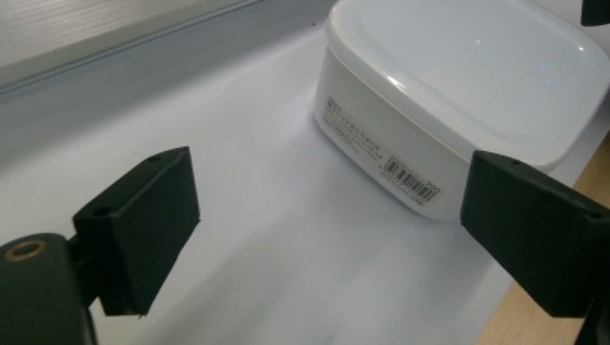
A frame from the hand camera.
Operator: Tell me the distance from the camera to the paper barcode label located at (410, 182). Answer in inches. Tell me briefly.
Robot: Close to 6.2 inches.
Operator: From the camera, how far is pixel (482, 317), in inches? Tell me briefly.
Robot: I'd estimate 5.8 inches.
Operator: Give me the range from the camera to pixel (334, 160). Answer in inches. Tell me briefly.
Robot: It's about 7.0 inches away.
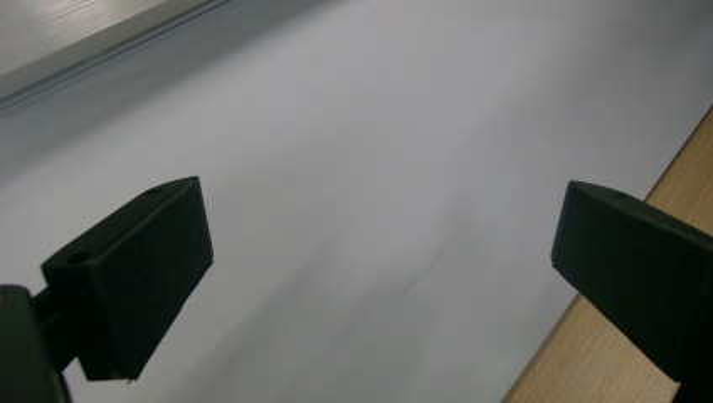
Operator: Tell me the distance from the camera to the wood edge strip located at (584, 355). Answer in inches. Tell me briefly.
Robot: Close to 4.7 inches.
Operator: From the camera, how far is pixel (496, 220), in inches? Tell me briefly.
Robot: I'd estimate 5.7 inches.
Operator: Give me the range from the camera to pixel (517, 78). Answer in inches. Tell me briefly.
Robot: It's about 7.5 inches away.
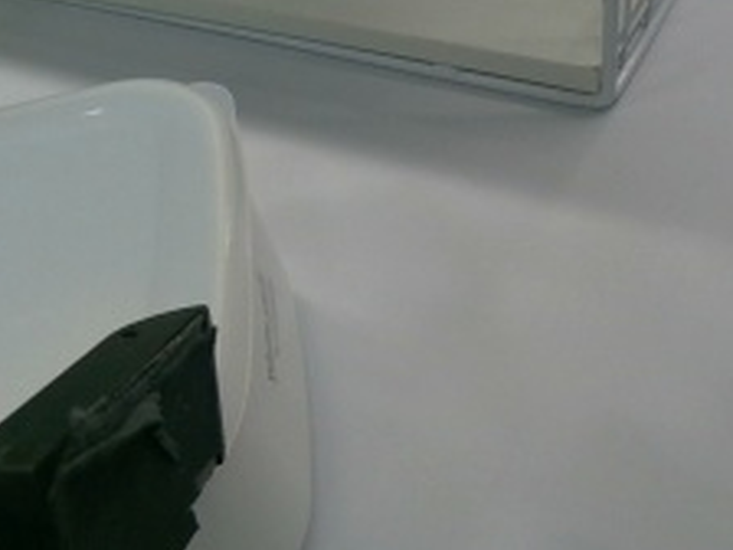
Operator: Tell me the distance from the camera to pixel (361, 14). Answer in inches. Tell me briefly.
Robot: Close to 10.3 inches.
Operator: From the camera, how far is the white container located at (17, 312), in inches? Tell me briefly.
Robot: I'd estimate 7.6 inches.
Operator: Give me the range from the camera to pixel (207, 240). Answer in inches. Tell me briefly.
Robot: It's about 4.7 inches away.
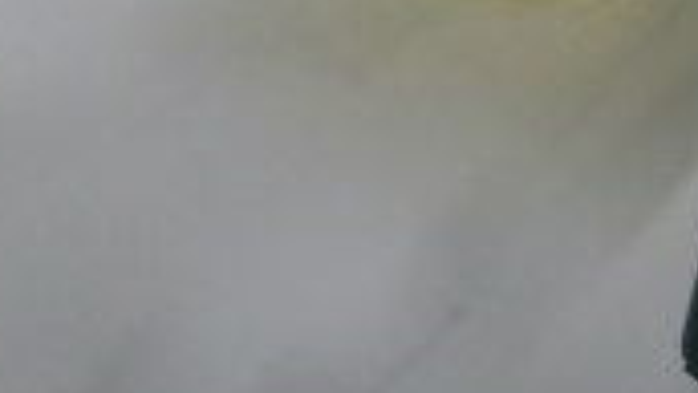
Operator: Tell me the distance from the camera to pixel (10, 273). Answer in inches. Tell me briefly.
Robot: Close to 5.3 inches.
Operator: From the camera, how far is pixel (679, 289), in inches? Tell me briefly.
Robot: I'd estimate 6.0 inches.
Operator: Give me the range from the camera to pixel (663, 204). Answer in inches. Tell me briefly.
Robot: It's about 6.3 inches away.
